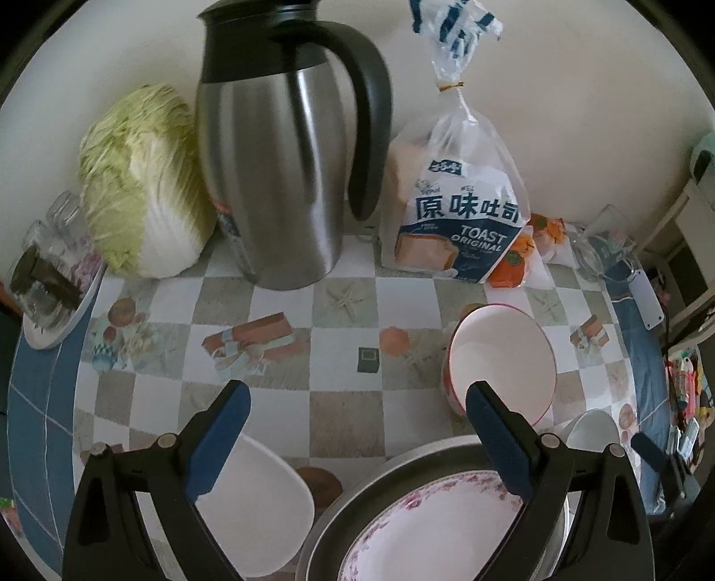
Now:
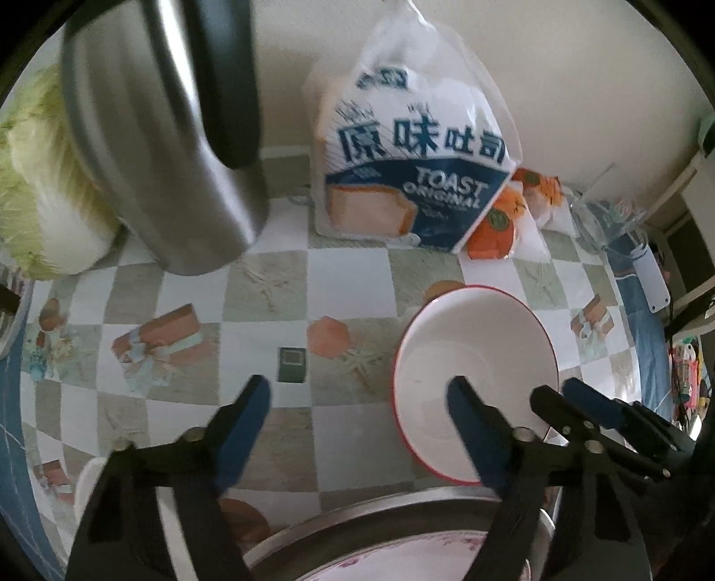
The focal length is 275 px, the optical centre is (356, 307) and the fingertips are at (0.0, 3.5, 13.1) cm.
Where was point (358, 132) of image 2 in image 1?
[428, 201]
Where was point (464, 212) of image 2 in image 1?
[490, 254]
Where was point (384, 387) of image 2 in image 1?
[433, 377]
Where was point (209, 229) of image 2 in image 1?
[303, 254]
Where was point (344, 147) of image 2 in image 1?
[417, 209]
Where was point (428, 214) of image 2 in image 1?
[465, 255]
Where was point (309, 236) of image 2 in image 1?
[376, 267]
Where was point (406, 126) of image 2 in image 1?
[458, 199]
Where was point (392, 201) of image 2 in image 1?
[442, 246]
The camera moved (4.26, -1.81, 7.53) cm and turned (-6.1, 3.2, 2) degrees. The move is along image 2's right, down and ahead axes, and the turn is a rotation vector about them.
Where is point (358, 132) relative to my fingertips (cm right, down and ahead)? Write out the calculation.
Match in image 1: (428, 201)
Lens distortion: too large to triangulate
Depth by eye ≈ 12.1 cm
Right of the camera ≈ 0.1 cm
Down from the camera ≈ -9.0 cm
From the fingertips = (right, down, depth) - fingertips = (0.1, -9.0, 12.1) - (0.0, 3.5, 13.1) = (0.1, -12.5, -1.0) cm
Would the fingertips close on that exact spot? no
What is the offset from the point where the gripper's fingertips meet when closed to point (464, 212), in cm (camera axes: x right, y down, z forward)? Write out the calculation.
Match in image 1: (490, 254)
Lens distortion: too large to triangulate
Depth by eye ≈ 17.2 cm
Right of the camera ≈ 7.5 cm
Down from the camera ≈ -6.5 cm
From the fingertips = (right, down, depth) - fingertips = (7.5, -6.5, 17.2) - (0.0, 3.5, 13.1) = (7.5, -10.0, 4.1) cm
Would the fingertips close on that exact spot? no
